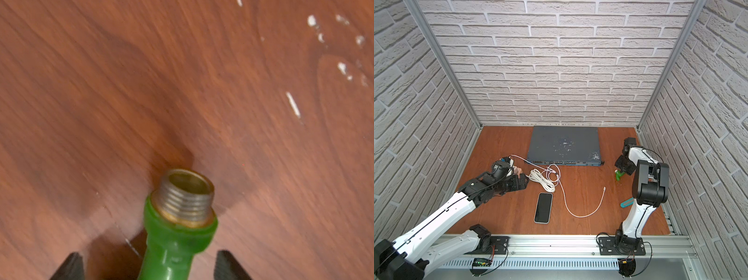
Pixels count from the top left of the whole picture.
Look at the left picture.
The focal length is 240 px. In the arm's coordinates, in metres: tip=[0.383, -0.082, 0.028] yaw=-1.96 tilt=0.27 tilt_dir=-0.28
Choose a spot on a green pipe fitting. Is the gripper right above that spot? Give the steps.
Green pipe fitting: at (168, 276)
Where the gripper would land: (154, 269)
Gap right in the image ≈ 0.006 m
Gap up in the image ≈ 0.002 m
Image right, in the arm's axes = (cos(yaw), sin(yaw)) = (cos(-1.96), sin(-1.96)) = (-0.379, -0.925)
Image up, in the arm's axes = (-sin(yaw), cos(yaw)) = (0.925, -0.379)
Move = gap right * image right + gap up * image up = 0.006 * (-0.379, -0.925) + 0.002 * (0.925, -0.379) = (0.000, -0.006) m
New position = tip + move = (0.383, -0.082) + (0.000, -0.006) = (0.383, -0.088) m
Length of the move = sqrt(0.000^2 + (-0.006)^2) = 0.006 m
Lined up (within 0.02 m)? 0.006 < 0.02, so yes
